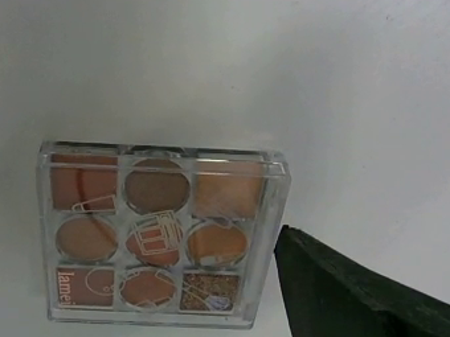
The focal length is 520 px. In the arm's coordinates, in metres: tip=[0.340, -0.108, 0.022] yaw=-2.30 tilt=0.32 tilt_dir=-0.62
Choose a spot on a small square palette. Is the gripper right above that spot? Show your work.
Small square palette: at (159, 233)
Going straight down, the gripper lands at: (128, 220)
Gap right in the image ≈ 0.009 m
Gap up in the image ≈ -0.005 m
Image right, in the arm's axes = (cos(yaw), sin(yaw)) = (cos(-2.30), sin(-2.30)) = (-0.666, -0.746)
Image up, in the arm's axes = (-sin(yaw), cos(yaw)) = (0.746, -0.666)
Move = gap right × image right + gap up × image up = 0.009 × (-0.666, -0.746) + (-0.005) × (0.746, -0.666) = (-0.010, -0.003) m
Goal = tip + move = (0.340, -0.108) + (-0.010, -0.003) = (0.330, -0.111) m
Length of the move = √((-0.010)² + (-0.003)²) = 0.010 m
Lined up (within 0.02 m)? 0.010 < 0.02, so yes
